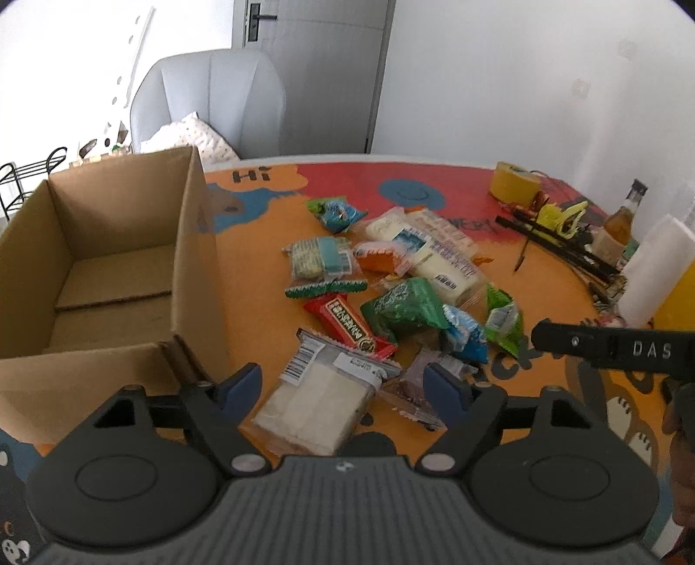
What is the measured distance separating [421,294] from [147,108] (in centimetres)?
93.0

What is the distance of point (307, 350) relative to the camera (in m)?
0.191

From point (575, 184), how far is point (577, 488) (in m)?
0.912

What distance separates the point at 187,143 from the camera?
2.437ft

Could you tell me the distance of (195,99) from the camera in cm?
77.0

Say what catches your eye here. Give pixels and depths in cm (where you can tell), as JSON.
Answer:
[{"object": "grey padded chair", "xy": [208, 100], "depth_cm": 79.2}, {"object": "long cream-white roll pack", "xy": [434, 252], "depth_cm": 27.8}, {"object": "clear-wrapped pale block", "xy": [313, 399]}, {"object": "bench", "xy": [260, 243], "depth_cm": 30.6}, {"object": "red bar", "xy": [352, 326], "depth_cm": 22.2}, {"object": "snacks", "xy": [391, 286]}]

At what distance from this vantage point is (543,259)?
35.1cm

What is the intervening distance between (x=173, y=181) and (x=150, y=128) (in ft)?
2.371

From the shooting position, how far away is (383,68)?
62.30 inches

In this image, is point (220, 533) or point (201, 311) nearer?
point (220, 533)

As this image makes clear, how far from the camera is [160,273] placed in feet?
0.814

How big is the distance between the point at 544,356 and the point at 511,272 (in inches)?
4.41

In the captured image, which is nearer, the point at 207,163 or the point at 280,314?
the point at 280,314

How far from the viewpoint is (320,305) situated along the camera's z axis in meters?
0.238

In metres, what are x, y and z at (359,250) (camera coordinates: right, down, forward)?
(0.014, -0.037, 0.284)

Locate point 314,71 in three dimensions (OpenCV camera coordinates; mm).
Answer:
(-160, -1248, 1527)

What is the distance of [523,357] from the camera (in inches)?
9.45

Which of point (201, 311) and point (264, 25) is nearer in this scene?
point (201, 311)
